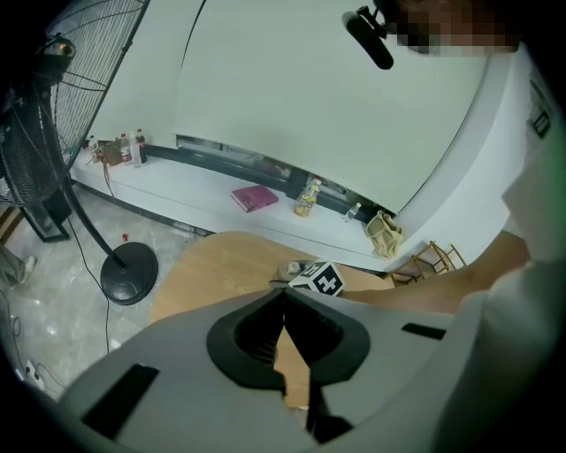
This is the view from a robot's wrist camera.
Measured from the camera, is pixel (355,232) farther than pixel (262,120)? Return JSON.

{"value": true}

Give me the depth of pixel (264,251). Report lengths in cm. Return JSON.

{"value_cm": 47.8}

Pixel (271,177) is it farther from camera than pixel (237,282)? Return JSON.

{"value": true}

is pixel (282,172) more distant from the lens than pixel (294,133)
Return JSON.

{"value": true}

What is the direct line distance between pixel (264,251) and pixel (294,133)? Report lengths in cm. Return JSON.

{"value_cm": 58.8}

What is the distance between pixel (237,282) and pixel (355,232), measured point to point? Report lengths in cm. Return JSON.

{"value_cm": 90.6}

Q: distance between pixel (282,172) and pixel (262,120)? Report lengths in cm. Return JSON.

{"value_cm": 46.1}

